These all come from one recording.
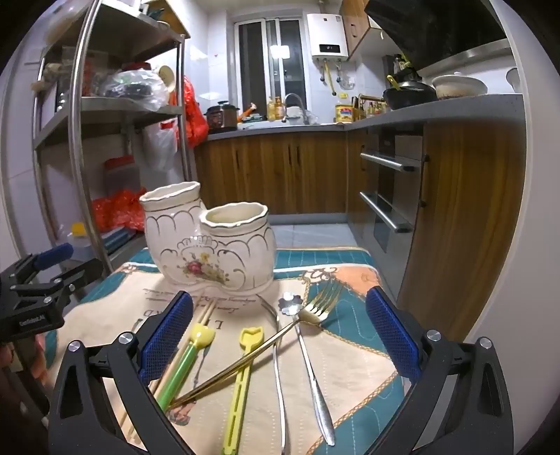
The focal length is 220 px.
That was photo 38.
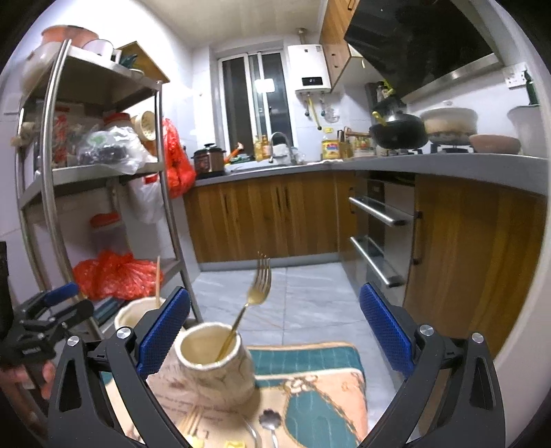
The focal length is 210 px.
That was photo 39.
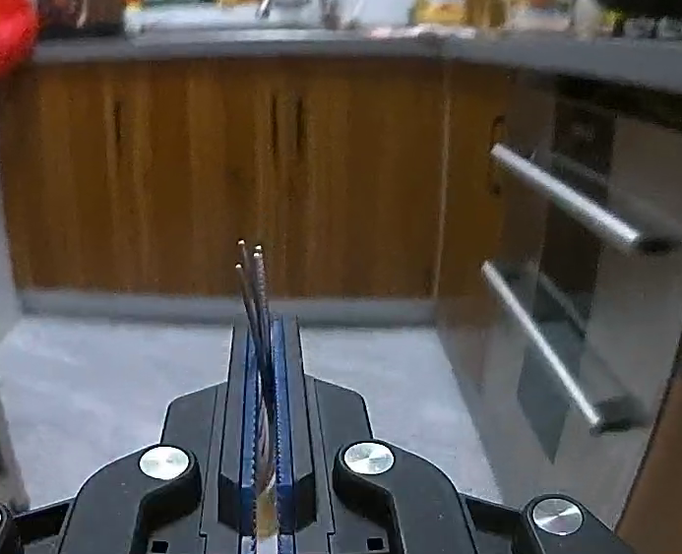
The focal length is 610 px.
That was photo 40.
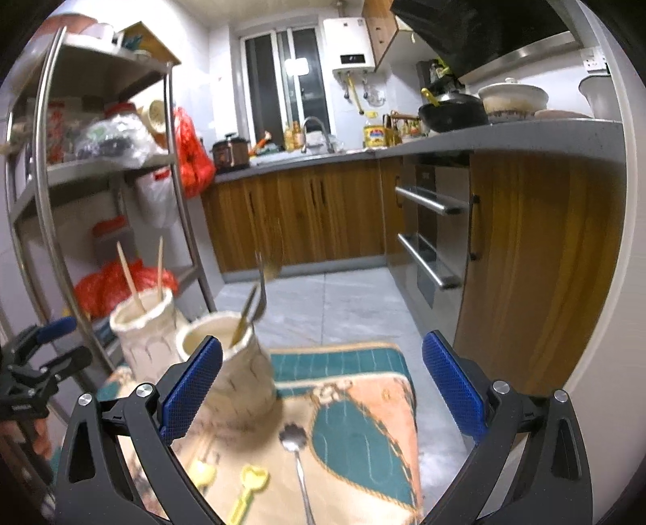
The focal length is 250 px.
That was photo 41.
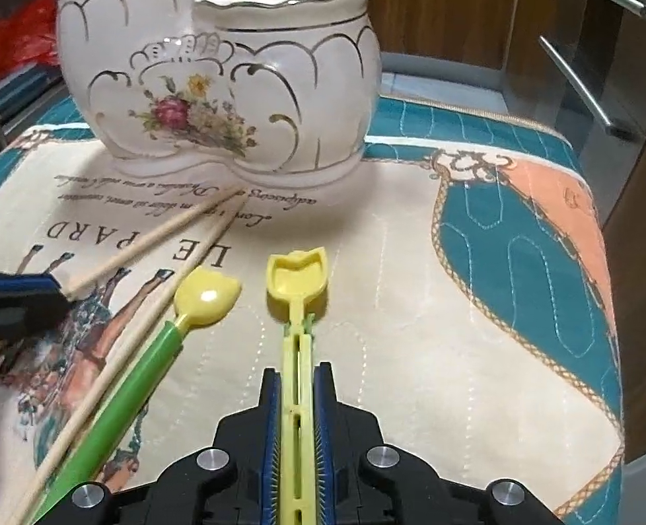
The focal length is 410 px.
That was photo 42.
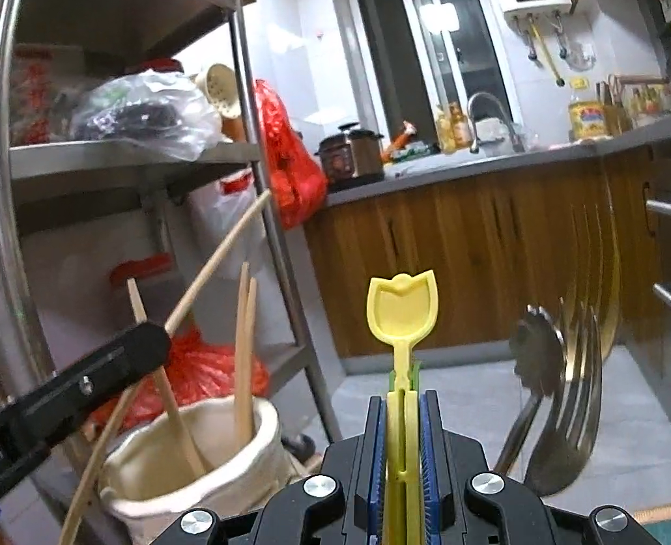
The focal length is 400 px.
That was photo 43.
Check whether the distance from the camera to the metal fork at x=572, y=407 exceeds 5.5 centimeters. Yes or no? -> yes
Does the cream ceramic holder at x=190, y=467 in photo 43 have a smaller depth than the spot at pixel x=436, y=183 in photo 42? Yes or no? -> yes
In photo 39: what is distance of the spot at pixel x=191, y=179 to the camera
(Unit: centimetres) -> about 142.6 centimeters
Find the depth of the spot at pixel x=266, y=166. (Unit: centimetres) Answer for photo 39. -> about 192.2 centimeters
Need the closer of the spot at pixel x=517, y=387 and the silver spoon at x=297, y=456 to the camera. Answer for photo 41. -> the silver spoon at x=297, y=456
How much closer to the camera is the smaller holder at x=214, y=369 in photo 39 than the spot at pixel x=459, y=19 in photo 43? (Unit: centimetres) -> 165.5 centimeters
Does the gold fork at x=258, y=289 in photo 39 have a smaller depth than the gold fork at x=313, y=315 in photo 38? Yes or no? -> no
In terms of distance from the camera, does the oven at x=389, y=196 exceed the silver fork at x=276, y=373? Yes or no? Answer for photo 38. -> yes
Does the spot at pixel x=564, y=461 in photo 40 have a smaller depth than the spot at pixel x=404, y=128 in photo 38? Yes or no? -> no
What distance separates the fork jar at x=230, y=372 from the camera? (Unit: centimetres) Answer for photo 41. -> about 19.2 centimeters
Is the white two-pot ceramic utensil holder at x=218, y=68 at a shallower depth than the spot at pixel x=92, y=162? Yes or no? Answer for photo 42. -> yes
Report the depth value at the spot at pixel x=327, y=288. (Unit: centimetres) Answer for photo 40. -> about 164.1 centimeters
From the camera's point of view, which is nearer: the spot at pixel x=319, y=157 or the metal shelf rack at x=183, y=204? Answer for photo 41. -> the metal shelf rack at x=183, y=204
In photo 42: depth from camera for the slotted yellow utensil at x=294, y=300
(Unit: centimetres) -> about 14.5 centimeters
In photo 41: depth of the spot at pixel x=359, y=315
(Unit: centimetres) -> about 124.8 centimeters
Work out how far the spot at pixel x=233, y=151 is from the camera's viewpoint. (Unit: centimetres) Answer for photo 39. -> about 210.5 centimeters
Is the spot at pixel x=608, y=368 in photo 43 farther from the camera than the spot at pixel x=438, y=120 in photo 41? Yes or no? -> yes
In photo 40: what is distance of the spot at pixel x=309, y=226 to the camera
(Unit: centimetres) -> about 156.9 centimeters
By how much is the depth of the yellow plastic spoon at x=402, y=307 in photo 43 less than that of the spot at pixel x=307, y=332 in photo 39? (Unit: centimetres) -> 83.9 centimeters
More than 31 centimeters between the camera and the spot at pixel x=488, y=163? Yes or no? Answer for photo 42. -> no
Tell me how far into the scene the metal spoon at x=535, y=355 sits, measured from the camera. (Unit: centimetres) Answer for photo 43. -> about 10.8 centimeters
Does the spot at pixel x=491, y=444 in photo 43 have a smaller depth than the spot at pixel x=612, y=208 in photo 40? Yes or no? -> no
